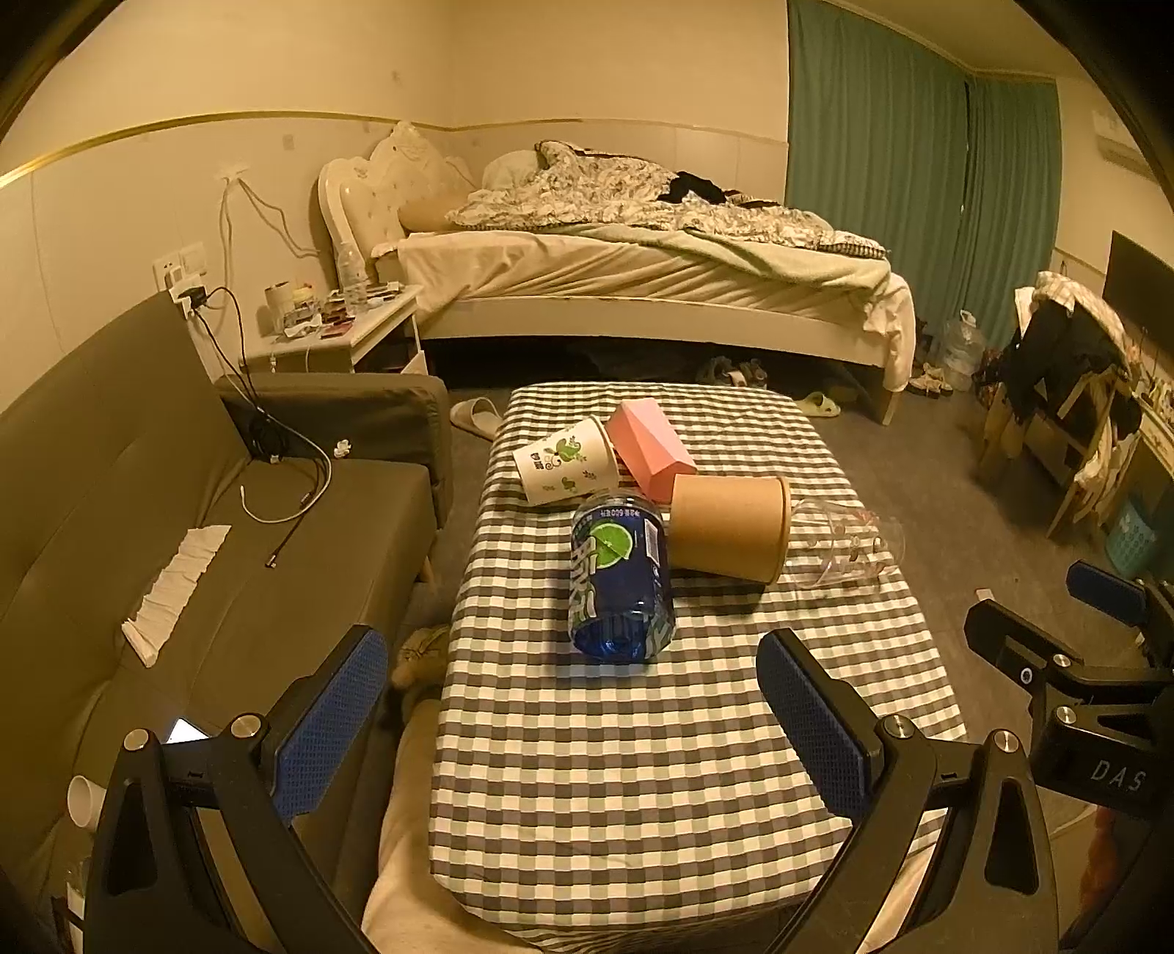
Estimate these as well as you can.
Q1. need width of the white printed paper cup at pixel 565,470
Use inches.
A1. 3.2 inches.

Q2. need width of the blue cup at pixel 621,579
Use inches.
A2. 2.6 inches.

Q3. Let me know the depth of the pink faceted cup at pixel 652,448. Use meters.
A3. 0.397 meters.

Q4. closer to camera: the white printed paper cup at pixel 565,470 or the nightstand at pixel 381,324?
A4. The white printed paper cup.

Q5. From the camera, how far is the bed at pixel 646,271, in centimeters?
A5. 126.4 centimeters.

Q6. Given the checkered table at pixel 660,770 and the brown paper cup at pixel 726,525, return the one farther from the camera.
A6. The brown paper cup.

